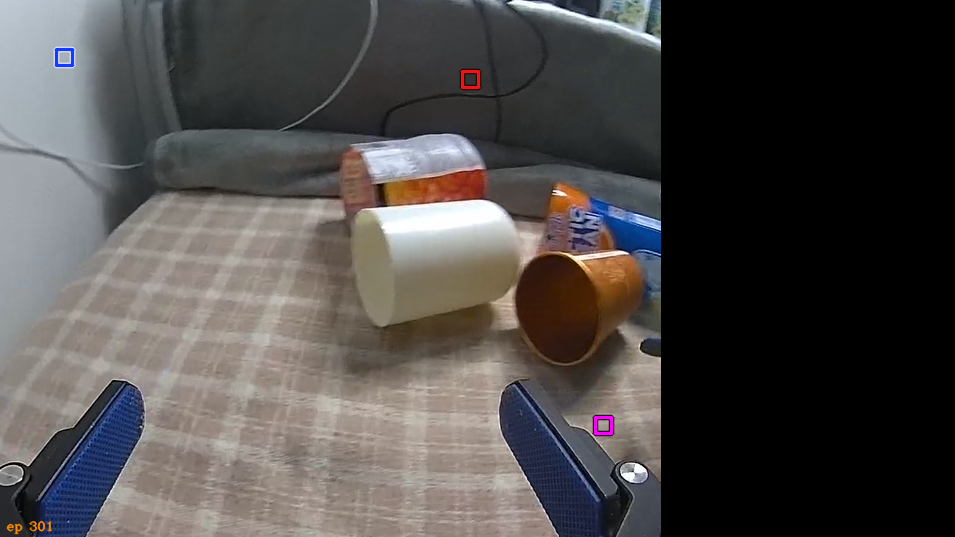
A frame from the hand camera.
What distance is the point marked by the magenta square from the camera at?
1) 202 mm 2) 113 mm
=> 1)
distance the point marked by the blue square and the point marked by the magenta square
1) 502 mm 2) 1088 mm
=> 1)
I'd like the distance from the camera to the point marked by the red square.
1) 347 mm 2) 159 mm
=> 1)
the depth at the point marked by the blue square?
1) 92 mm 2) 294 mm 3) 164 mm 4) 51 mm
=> 2)
